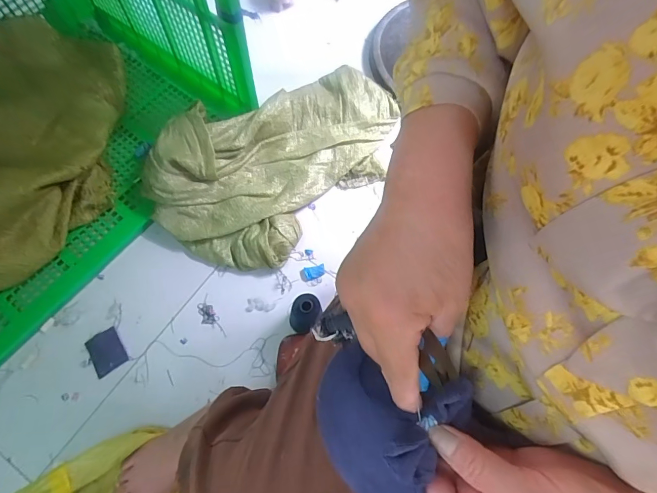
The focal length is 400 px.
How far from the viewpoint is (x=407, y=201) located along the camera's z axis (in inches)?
9.10

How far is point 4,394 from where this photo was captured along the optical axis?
0.730m

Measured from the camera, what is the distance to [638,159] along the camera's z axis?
157 mm

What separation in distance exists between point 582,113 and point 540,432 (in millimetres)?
201

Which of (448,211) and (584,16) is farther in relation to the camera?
(448,211)

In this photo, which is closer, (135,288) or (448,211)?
(448,211)

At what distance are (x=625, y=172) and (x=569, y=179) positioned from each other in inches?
0.81

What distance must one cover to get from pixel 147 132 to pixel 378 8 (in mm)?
788

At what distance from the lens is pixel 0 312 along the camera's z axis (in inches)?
30.20

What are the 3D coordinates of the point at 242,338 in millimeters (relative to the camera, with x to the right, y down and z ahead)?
(-170, 182, 787)

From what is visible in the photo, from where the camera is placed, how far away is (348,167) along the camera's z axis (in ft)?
2.972

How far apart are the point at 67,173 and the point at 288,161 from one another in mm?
437

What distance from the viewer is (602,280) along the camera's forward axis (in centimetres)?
17.1

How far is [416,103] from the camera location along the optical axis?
0.853 feet

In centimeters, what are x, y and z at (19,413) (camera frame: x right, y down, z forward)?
(-56.2, 30.3, 72.2)

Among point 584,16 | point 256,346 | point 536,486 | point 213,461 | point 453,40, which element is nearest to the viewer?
point 584,16

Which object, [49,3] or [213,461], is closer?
[213,461]

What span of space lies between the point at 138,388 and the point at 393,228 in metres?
0.713

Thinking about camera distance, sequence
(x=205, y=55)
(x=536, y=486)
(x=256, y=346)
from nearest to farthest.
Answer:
(x=536, y=486), (x=256, y=346), (x=205, y=55)

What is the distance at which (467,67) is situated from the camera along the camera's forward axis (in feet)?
0.819

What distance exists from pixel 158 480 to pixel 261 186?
0.579m

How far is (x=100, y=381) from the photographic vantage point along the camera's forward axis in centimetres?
74.8

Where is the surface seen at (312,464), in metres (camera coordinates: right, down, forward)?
(-0.012, 0.164, 0.299)
